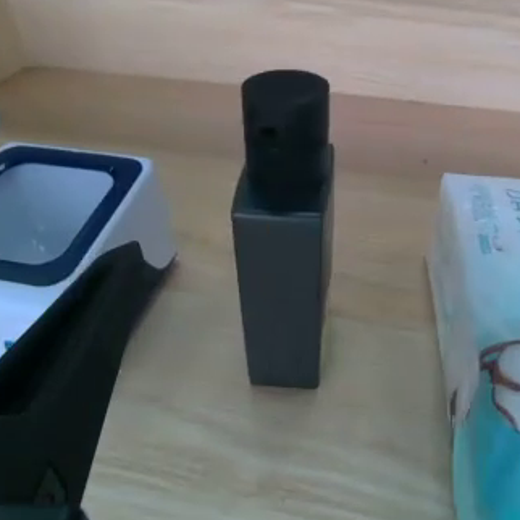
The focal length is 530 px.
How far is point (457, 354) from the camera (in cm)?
22.3
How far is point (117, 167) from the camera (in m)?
0.27
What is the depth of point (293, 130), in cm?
16.6
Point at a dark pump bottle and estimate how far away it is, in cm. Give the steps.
Pixel: (283, 265)
Endpoints: (234, 226), (330, 231)
Size in pixels = √((330 − 234)² + (231 − 226)²) = 96 px
True size ≈ 3.3 cm
Distance = focal length × true size ÷ size in pixels = 530 × 3.3 ÷ 96 = 18.2 cm
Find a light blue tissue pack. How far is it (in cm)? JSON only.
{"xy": [509, 312], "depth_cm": 20.2}
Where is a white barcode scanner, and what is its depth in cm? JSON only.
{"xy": [25, 233], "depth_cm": 25.3}
